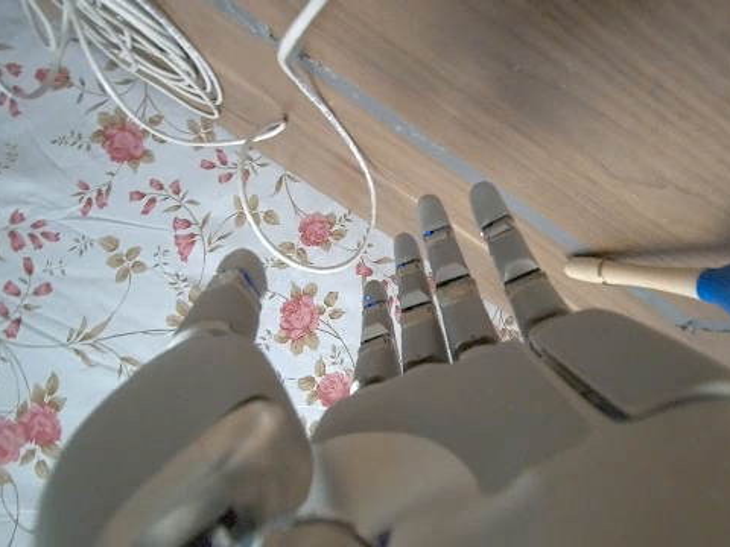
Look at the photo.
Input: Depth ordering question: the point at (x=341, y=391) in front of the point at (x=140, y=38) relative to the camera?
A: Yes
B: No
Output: B: No
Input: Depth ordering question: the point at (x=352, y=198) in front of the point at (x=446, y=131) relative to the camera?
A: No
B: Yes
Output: A: No
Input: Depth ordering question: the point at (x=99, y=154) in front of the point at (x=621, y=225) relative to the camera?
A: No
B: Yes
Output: A: No
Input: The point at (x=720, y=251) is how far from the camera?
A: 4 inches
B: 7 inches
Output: B: 7 inches
